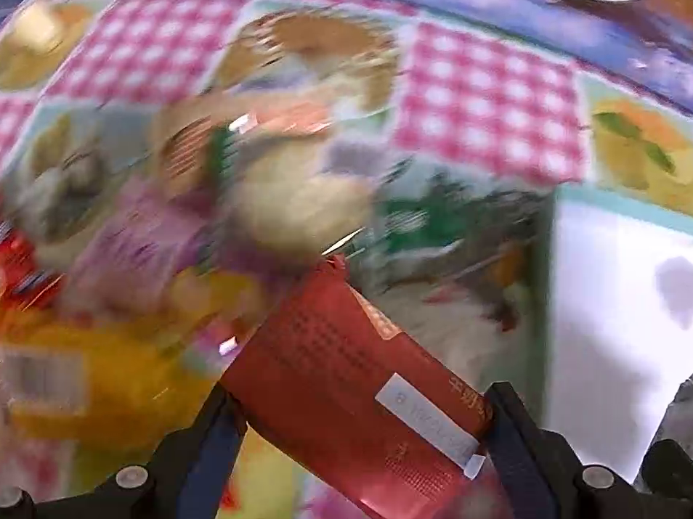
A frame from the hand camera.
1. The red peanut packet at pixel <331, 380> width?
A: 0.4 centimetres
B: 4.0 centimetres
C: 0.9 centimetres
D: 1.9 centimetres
B
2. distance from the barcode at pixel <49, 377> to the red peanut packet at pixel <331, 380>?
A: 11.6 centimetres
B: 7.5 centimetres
A
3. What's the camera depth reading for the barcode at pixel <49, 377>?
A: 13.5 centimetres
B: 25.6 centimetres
A
